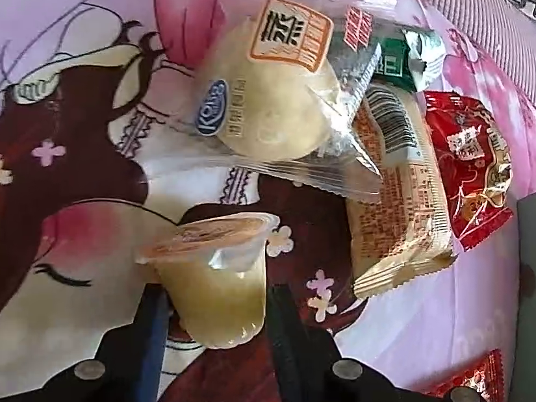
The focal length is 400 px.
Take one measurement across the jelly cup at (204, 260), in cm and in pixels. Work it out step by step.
Physical size ~ 4.0 cm
Opposite edges: (193, 340), (211, 218)
Size in the image = sqrt((211 - 193)**2 + (340 - 218)**2) = 123 px
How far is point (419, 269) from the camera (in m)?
0.153
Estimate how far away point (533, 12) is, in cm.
34.8
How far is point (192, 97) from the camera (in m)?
0.159
